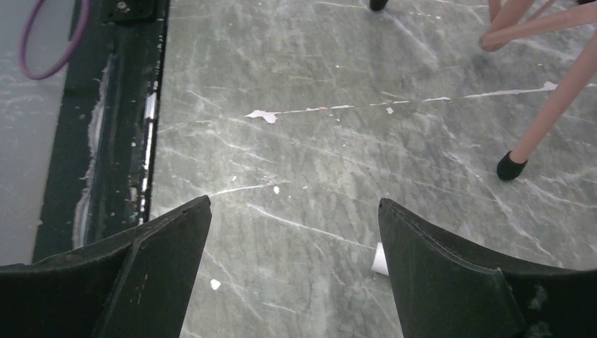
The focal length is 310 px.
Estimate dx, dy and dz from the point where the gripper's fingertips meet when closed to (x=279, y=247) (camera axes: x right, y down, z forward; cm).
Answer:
(-1.8, 5.8, 14.3)

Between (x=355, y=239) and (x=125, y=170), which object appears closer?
(x=355, y=239)

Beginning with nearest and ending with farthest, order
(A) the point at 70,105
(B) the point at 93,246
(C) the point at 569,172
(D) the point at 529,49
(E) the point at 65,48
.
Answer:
(B) the point at 93,246 → (C) the point at 569,172 → (D) the point at 529,49 → (A) the point at 70,105 → (E) the point at 65,48

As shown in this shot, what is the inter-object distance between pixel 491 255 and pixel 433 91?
275 mm

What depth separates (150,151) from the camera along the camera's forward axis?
0.334 metres

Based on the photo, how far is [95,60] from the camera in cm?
37.1

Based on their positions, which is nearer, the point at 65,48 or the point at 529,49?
the point at 529,49

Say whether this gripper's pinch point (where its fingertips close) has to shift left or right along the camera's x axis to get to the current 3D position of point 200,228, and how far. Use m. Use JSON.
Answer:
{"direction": "left", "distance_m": 0.040}

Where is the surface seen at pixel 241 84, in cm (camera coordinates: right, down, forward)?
(-7.0, -9.3, 34.5)

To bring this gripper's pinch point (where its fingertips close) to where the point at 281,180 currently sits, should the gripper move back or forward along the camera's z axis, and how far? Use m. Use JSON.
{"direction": "forward", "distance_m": 0.160}

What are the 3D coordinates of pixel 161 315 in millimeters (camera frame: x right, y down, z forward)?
(-47, 49, 100)

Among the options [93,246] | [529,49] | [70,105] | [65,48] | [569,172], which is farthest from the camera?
[65,48]

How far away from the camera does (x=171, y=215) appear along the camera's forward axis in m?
0.113

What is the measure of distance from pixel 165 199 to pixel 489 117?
341mm

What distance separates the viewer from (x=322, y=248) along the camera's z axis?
28.7 cm

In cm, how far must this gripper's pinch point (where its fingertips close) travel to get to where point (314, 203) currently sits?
15.2

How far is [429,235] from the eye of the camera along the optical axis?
0.094 m

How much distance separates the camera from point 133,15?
380 millimetres

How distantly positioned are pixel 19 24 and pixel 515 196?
0.624 m

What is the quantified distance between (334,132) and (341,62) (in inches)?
3.32

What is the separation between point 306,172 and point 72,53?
334mm

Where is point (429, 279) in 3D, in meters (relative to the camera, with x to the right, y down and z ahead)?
(0.036, 0.032, 0.088)

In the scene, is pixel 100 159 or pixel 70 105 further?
pixel 70 105

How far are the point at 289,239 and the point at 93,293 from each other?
23.0 cm

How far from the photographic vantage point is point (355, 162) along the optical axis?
1.005 feet

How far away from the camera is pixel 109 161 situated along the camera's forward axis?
33.3cm

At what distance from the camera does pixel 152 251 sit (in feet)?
0.307
